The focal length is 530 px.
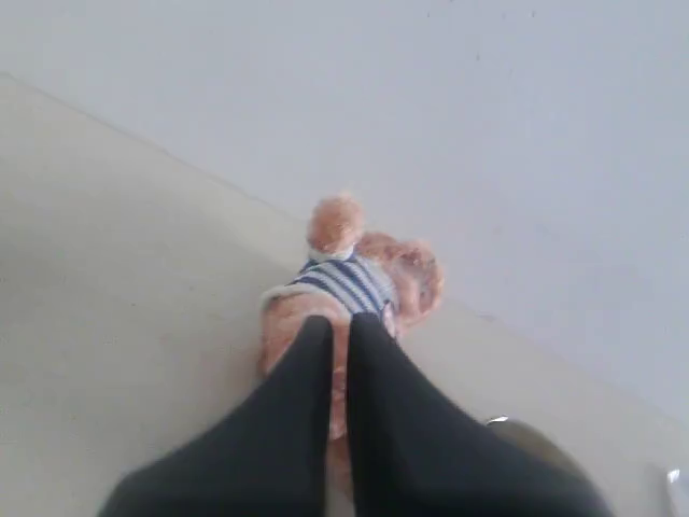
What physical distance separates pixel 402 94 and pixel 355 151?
9.0 cm

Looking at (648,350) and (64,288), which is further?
(648,350)

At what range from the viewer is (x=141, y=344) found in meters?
0.394

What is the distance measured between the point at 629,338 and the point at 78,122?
2.571ft

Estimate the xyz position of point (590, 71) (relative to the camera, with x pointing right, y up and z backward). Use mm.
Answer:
(278, 183, -600)

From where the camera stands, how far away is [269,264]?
590mm

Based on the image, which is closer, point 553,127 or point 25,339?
point 25,339

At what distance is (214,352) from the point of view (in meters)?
0.427

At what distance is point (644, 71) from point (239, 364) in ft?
1.748

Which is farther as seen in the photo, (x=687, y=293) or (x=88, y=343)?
(x=687, y=293)

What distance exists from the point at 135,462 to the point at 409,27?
50.0 centimetres

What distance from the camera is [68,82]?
25.99 inches

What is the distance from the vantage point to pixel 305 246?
2.212 ft

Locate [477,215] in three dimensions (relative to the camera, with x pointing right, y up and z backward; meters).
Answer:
(0.177, 0.024, -0.694)

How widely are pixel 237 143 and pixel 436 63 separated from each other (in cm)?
26.4

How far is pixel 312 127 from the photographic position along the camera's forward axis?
659mm

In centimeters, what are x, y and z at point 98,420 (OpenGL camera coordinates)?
(-14.8, -11.3, -32.5)

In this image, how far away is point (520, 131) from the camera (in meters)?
0.638

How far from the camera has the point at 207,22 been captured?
24.10 inches

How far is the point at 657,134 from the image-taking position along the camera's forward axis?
2.047ft

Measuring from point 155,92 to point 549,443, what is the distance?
1.894 ft
